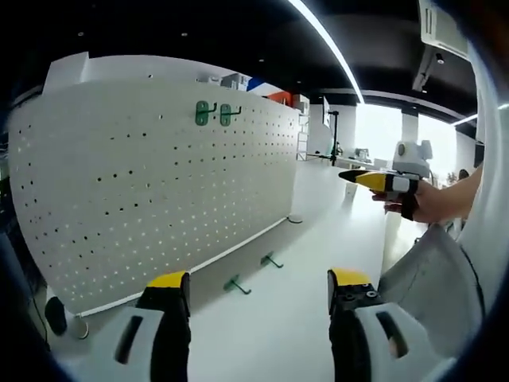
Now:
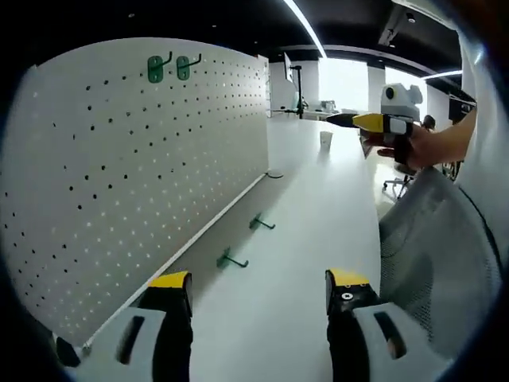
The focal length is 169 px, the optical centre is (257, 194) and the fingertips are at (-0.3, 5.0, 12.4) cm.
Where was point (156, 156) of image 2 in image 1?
[191, 187]
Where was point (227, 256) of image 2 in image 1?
[235, 281]
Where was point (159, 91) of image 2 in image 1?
[203, 133]
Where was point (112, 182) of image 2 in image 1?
[138, 202]
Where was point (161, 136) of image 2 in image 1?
[199, 171]
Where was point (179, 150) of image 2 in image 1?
[212, 185]
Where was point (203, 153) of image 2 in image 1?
[232, 192]
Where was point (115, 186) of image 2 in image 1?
[140, 206]
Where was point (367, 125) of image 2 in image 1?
[369, 183]
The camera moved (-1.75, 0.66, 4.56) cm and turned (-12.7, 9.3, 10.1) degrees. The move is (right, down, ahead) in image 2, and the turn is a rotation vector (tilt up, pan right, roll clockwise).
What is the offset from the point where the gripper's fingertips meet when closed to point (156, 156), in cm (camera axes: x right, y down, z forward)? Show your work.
In image 1: (191, 187)
Lens distortion: too large to triangulate
Depth by eye ≈ 20.6 cm
Right of the camera ≈ -14.5 cm
Down from the camera ≈ -5.5 cm
From the fingertips = (right, down, depth) - fingertips = (-14.5, -5.5, 20.6) - (-0.3, 5.0, 12.4) = (-14.2, -10.5, 8.2) cm
Between the fingers? no
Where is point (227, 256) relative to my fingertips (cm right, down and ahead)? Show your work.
In image 1: (235, 281)
Lens distortion: too large to triangulate
Depth by eye ≈ 28.2 cm
Right of the camera ≈ -5.3 cm
Down from the camera ≈ 10.9 cm
From the fingertips = (right, down, depth) - fingertips = (-5.3, 10.9, 28.2) - (-0.3, 5.0, 12.4) = (-5.0, 5.9, 15.8) cm
Between the fingers? no
